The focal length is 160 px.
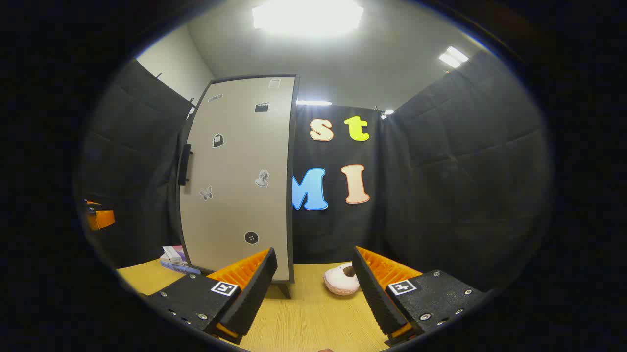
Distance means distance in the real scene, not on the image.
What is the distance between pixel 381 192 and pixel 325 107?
893mm

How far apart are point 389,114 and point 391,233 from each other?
101.9cm

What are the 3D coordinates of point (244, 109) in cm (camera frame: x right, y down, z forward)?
(-23.4, -26.8, 43.5)

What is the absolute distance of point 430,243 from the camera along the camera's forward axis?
0.558 meters

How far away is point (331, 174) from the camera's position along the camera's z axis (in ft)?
3.423

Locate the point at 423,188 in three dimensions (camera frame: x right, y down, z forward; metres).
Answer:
(0.588, 0.056, 0.693)

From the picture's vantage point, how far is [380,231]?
0.930 meters

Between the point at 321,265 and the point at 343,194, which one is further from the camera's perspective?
the point at 343,194

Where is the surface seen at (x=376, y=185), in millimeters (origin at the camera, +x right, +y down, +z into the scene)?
(422, 44, 1011)

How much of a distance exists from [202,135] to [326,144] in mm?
838

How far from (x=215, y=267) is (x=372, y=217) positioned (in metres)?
0.940

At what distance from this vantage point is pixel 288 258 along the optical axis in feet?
1.306

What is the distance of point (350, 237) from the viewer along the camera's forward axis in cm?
94.8

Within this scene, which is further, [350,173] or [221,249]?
[350,173]

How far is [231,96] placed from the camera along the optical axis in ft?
1.435

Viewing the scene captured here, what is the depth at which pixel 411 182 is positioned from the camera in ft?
2.588

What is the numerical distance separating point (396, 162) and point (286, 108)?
0.806 metres

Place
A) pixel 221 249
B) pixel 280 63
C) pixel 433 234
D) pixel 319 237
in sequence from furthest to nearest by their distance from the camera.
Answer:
pixel 280 63, pixel 319 237, pixel 433 234, pixel 221 249

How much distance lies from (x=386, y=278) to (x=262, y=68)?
2.674 m

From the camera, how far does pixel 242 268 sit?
0.321ft

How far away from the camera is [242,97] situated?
441mm

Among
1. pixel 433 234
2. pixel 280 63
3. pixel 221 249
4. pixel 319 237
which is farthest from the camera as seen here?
pixel 280 63

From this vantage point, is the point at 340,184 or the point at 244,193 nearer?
the point at 244,193
